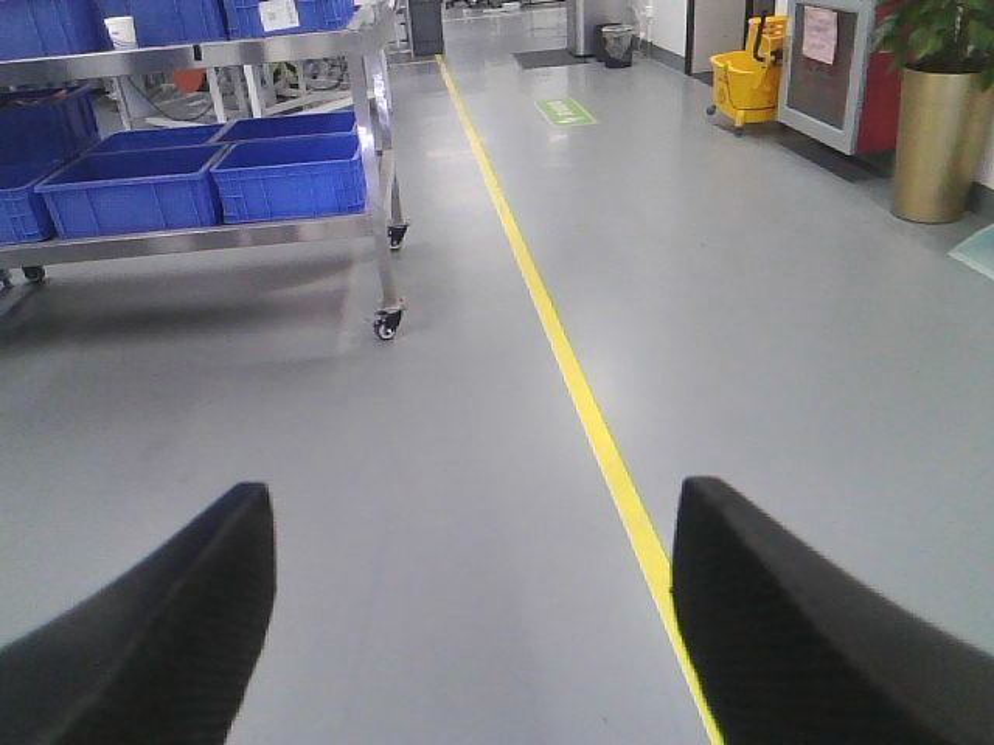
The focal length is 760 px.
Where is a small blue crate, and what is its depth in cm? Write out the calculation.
Location: (295, 177)
Edges: (217, 186), (363, 171)
Apparent span = √((363 - 217)² + (186 - 171)²) = 147 px
True span ≈ 39.7 cm
Depth = focal length · true span / apparent span = 760 · 39.7 / 147 = 205.3 cm
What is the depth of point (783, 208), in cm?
298.0
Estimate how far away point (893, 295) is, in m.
2.293
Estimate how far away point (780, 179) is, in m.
3.305
